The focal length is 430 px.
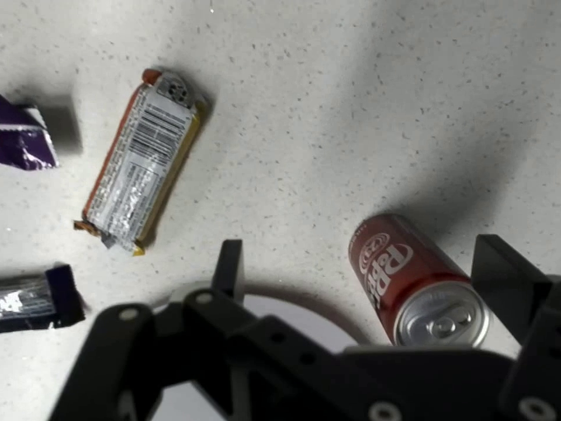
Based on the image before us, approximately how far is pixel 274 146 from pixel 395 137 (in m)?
0.09

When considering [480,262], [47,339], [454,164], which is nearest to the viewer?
[480,262]

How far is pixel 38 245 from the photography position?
30.5 centimetres

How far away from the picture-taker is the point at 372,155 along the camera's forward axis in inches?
11.91

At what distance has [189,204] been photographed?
30.4 centimetres

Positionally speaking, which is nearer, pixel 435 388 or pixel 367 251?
pixel 435 388

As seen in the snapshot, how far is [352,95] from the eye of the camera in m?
0.29

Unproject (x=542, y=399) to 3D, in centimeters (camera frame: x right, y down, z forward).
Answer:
(4.3, 3.1, 7.0)

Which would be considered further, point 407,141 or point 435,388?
point 407,141

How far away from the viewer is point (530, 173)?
316 mm

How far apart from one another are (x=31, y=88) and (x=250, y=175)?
0.494ft

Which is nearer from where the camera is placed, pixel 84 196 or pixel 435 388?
pixel 435 388

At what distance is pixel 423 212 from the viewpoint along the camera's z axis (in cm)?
32.0

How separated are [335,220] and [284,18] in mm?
143

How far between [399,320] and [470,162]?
5.80 inches

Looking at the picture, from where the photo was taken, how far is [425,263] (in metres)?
0.24

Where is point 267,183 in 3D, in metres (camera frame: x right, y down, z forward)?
(-0.009, -0.019, 0.303)

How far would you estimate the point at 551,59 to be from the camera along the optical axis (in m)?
0.29

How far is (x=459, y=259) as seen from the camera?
336mm

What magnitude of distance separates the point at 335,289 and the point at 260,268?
62 millimetres

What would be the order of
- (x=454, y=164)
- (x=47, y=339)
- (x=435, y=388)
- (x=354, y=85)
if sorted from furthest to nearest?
(x=47, y=339), (x=454, y=164), (x=354, y=85), (x=435, y=388)

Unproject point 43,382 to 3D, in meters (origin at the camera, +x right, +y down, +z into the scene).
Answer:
(-0.191, 0.138, 0.344)

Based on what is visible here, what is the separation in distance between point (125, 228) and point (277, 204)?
0.10 meters
